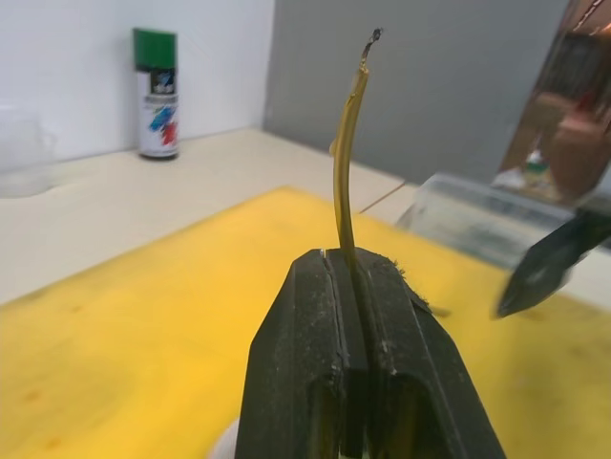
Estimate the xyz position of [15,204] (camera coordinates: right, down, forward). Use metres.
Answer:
(-0.332, -0.023, 0.426)

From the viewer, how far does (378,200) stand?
608mm

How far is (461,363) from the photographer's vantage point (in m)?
0.061

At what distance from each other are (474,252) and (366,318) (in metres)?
0.463

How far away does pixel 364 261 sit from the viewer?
0.077 meters

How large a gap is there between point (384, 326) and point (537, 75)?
0.749 meters

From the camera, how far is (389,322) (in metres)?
0.063

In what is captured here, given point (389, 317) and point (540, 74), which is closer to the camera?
point (389, 317)

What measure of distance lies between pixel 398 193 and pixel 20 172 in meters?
0.539

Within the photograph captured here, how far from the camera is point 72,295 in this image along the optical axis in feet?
0.968

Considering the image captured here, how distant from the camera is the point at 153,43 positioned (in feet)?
1.732

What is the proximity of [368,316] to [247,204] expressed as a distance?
0.429 m

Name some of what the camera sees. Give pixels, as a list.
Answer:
- candle (344, 163)

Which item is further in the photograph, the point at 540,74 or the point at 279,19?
the point at 279,19

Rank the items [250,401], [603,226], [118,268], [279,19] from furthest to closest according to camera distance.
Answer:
[279,19], [118,268], [603,226], [250,401]

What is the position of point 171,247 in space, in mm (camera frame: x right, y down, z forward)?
(-133, 22, 373)

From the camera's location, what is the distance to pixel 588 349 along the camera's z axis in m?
0.332

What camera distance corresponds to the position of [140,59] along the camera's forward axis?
53.7cm
